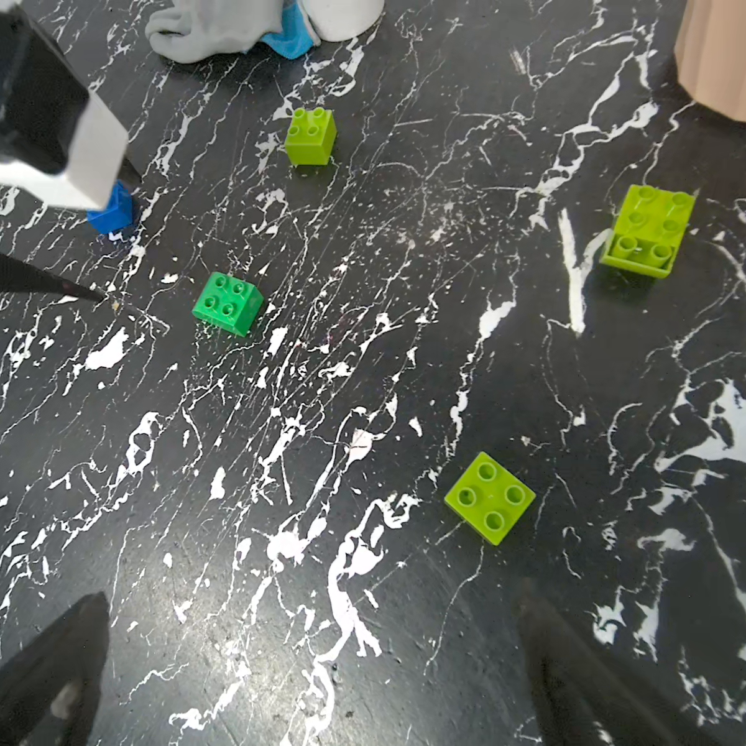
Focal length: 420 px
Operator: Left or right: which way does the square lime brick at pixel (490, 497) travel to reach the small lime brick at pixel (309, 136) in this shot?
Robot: left
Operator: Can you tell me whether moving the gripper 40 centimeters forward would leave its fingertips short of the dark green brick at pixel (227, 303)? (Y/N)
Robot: N
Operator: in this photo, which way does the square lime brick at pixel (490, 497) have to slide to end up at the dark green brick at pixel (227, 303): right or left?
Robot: left
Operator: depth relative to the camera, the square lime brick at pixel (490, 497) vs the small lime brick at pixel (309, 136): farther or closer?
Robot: closer
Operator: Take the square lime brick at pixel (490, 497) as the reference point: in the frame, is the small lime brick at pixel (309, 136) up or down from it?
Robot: up
